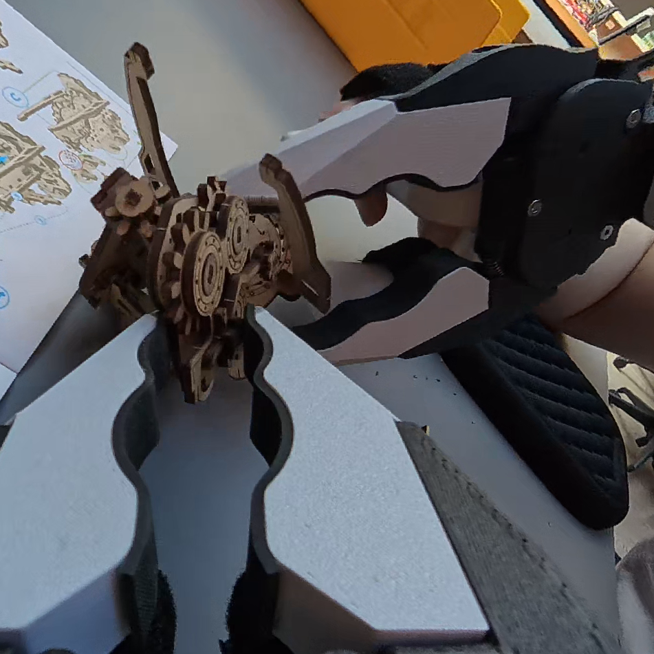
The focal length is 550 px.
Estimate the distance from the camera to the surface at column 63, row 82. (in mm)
224mm

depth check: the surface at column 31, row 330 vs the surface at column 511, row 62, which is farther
the surface at column 511, row 62

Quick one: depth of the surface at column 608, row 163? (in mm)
221mm

